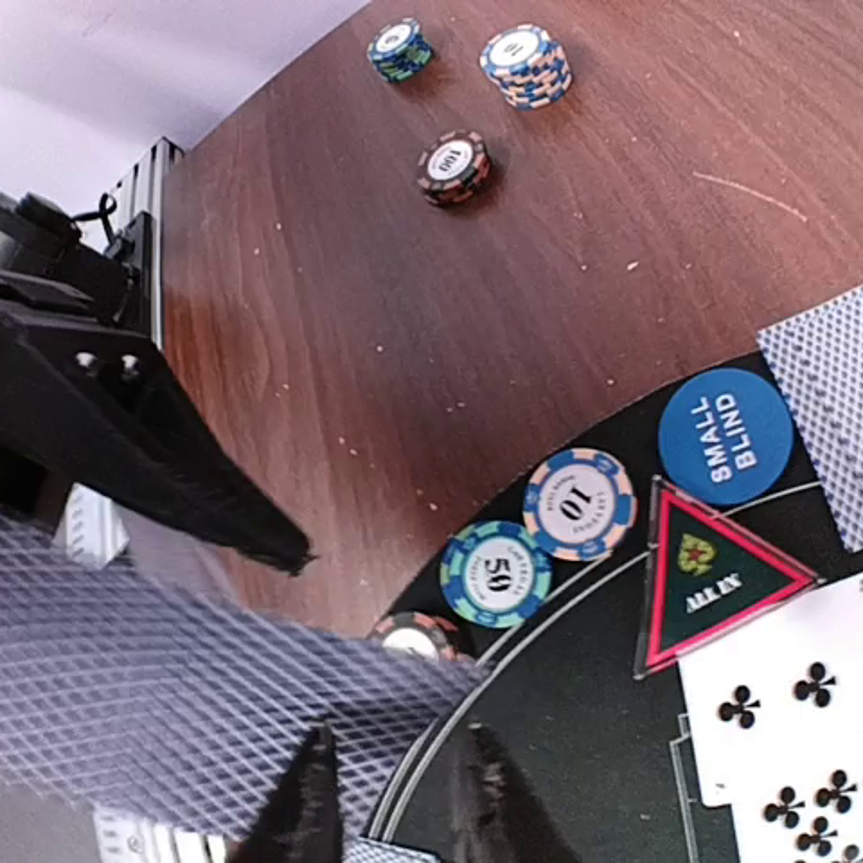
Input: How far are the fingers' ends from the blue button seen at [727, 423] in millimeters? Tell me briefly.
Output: Around 160 millimeters to the blue button seen at [727, 423].
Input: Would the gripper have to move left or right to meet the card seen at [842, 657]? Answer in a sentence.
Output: For the card seen at [842, 657], it's right.
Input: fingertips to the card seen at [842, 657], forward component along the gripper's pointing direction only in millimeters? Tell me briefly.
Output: Estimated 42 millimeters.
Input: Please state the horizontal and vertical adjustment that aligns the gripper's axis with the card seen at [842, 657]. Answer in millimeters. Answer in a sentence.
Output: The in-plane displacement from the gripper axis to the card seen at [842, 657] amounts to 140 millimeters right and 37 millimeters down.
